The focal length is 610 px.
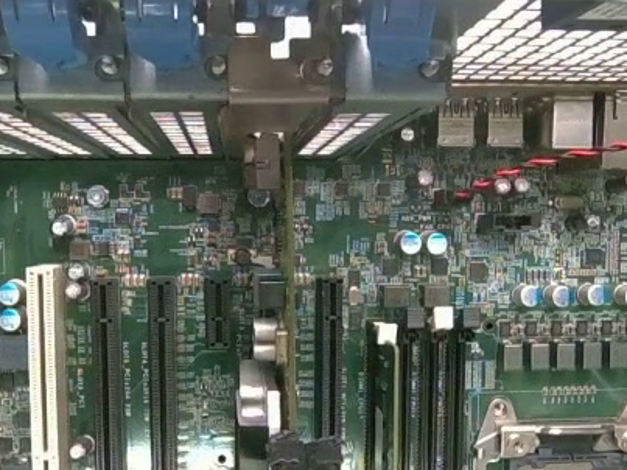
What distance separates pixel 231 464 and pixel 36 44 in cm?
17.1

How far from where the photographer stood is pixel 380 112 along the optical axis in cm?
13.4

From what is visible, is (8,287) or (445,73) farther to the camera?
(8,287)

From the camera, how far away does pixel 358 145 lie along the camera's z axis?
196 millimetres

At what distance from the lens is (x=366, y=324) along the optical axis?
0.23 metres

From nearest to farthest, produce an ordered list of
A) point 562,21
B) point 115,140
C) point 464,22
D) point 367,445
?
1. point 562,21
2. point 464,22
3. point 115,140
4. point 367,445

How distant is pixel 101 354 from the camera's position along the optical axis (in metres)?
0.22

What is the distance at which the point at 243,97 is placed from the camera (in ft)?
0.38

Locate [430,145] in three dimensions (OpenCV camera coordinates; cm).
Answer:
(4.2, -3.3, 23.0)

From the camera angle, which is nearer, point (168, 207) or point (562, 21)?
point (562, 21)

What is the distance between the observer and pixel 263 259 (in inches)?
8.89

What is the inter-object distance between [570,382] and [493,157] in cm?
9.2

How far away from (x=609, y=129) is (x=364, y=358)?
4.53 inches

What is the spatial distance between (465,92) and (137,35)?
132mm

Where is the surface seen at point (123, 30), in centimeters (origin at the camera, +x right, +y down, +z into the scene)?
(-3.5, -3.8, 11.1)

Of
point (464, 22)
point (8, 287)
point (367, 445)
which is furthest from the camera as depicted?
point (367, 445)

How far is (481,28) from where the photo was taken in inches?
5.78

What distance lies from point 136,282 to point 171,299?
0.01 meters

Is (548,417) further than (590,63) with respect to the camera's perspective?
Yes

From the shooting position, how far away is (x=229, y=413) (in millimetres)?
225

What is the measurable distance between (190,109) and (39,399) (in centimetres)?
13.4

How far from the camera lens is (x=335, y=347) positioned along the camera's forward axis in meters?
0.23

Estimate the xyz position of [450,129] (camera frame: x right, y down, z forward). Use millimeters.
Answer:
(47, -36, 219)
